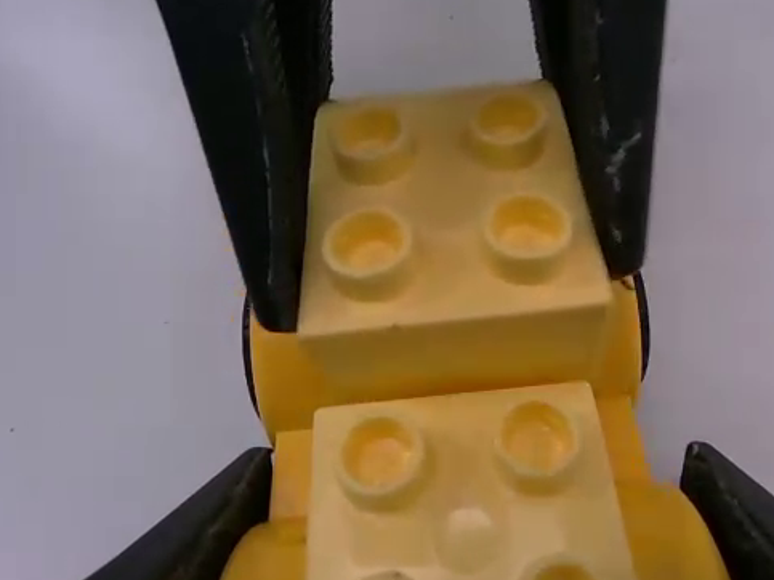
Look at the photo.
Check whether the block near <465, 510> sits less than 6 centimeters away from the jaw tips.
Yep.
